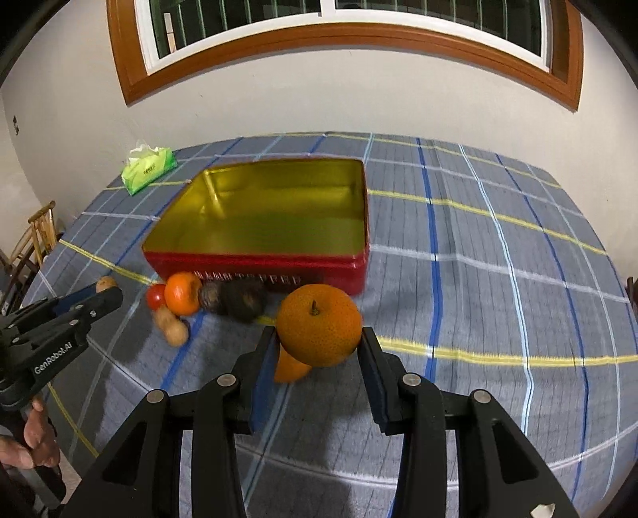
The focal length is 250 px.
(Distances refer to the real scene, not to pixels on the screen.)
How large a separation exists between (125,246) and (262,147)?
0.34 m

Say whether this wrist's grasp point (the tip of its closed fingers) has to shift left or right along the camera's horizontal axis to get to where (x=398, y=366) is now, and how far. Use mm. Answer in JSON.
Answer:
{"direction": "right", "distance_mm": 30}

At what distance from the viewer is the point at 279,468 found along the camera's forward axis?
0.426 ft

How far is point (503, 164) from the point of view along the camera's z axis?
0.40 metres

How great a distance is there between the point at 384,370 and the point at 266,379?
45 mm

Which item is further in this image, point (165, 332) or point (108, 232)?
point (108, 232)

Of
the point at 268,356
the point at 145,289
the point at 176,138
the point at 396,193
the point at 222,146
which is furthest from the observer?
the point at 176,138

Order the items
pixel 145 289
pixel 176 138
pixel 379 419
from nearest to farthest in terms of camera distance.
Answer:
pixel 379 419, pixel 145 289, pixel 176 138

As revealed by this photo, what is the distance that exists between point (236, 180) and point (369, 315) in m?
0.27

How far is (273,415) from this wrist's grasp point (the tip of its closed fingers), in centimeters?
8.3

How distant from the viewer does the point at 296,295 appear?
11.4cm

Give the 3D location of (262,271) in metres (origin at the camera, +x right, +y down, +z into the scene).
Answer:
(-0.047, 0.001, 0.205)

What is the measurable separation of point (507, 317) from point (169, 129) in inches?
40.30

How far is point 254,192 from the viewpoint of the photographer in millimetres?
343

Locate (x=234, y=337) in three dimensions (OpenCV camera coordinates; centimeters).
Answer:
(-7.3, 5.8, 20.0)

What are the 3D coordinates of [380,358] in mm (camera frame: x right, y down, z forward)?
(24, 34, 90)

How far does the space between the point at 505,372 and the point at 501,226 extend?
0.21m

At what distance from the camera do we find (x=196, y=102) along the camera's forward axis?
1.886ft

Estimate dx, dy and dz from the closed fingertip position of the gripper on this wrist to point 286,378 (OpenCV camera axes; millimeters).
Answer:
(-23, 39, 30)

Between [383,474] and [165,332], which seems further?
[165,332]

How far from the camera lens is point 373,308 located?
8.22 inches

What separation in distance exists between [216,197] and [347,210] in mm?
206

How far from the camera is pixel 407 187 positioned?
1.080 ft

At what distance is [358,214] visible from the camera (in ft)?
0.96

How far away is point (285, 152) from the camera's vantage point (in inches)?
17.24

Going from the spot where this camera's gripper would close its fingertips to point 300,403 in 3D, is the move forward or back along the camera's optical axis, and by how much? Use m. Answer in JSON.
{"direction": "forward", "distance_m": 0.033}

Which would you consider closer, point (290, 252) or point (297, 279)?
point (297, 279)
